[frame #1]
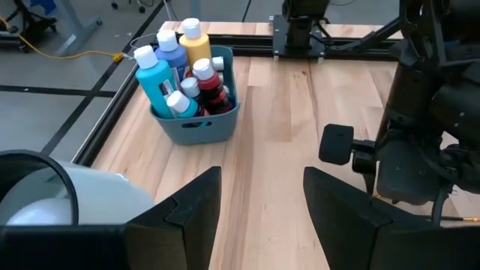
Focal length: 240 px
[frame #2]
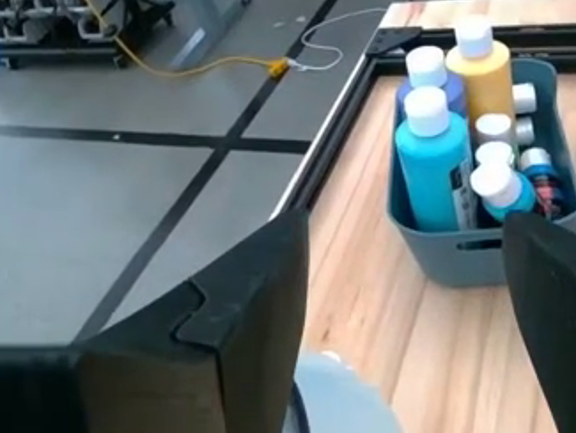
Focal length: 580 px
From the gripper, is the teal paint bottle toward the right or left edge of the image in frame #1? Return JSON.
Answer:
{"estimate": "left"}
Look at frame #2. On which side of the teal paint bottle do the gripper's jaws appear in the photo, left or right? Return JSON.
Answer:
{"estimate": "left"}
